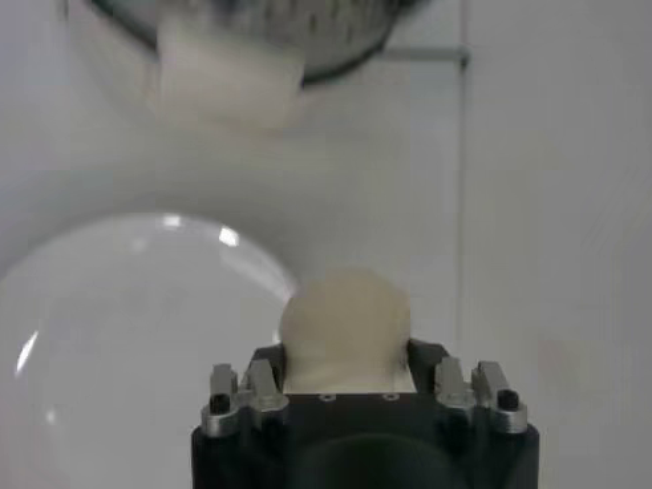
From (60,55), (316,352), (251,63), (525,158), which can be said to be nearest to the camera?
(316,352)

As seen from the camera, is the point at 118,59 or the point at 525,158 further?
the point at 525,158

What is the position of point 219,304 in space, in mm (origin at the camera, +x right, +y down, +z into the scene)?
(-104, 59, 429)

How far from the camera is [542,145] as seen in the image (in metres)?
0.61

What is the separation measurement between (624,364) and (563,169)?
282mm

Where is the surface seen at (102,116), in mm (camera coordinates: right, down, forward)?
(-206, -118, 404)

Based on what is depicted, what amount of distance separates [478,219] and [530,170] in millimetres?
115

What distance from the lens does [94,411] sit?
382 mm

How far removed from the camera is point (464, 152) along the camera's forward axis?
1.869 feet

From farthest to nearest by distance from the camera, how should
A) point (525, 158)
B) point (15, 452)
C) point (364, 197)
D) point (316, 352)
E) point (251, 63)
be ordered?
point (525, 158) → point (364, 197) → point (15, 452) → point (251, 63) → point (316, 352)

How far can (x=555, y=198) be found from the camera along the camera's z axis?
611 millimetres

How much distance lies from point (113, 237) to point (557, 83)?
628 millimetres

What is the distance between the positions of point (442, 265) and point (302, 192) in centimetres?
20.4

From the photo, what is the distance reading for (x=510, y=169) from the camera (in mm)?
585

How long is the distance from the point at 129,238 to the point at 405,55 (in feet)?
1.29

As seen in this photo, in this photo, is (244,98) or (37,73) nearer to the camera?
(244,98)

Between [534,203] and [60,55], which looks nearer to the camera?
[60,55]

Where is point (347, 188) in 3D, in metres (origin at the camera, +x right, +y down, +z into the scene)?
(0.024, -0.064, 0.502)

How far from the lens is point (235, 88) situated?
0.26 meters

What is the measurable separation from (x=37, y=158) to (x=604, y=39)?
0.77 metres

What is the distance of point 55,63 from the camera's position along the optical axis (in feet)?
1.29

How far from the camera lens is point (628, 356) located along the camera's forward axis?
0.58 meters

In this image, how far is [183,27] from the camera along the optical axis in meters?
0.24
